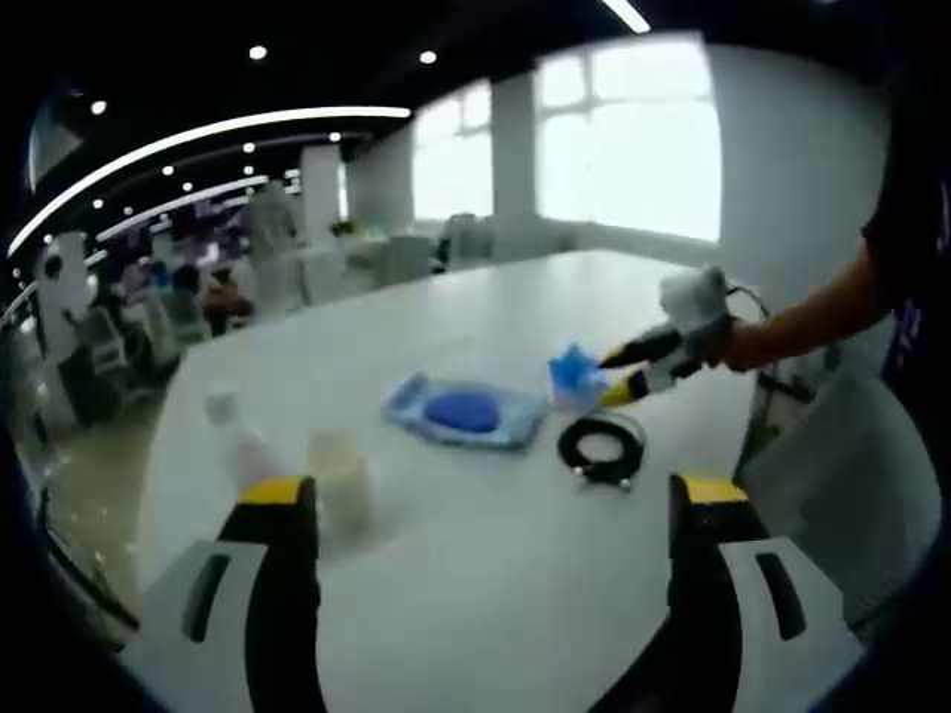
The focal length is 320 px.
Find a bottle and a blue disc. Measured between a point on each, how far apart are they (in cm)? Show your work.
Bottle: at (248, 459), depth ≈ 18.4 cm
Blue disc: at (470, 412), depth ≈ 43.1 cm
Offset in the image plane ≈ 16.3 cm
Depth offset = 43.1 - 18.4 = 24.7 cm
Distance = √(offset in the image plane² + depth offset²) = √(16.3² + 24.7²) = 29.6 cm
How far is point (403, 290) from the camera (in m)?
1.086
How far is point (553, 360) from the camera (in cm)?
55.6
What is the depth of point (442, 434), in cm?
39.1
